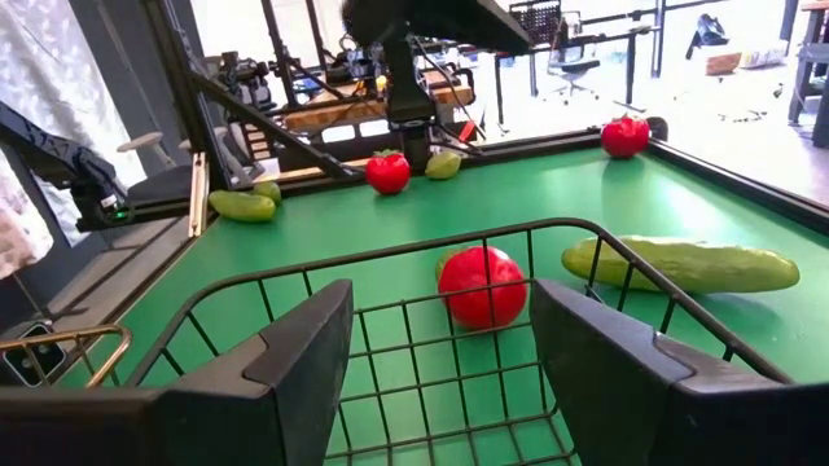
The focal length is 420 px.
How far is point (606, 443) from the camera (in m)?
0.074
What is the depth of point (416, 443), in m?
0.257
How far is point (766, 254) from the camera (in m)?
0.314
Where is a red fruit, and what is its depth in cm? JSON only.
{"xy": [626, 133], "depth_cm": 63.3}
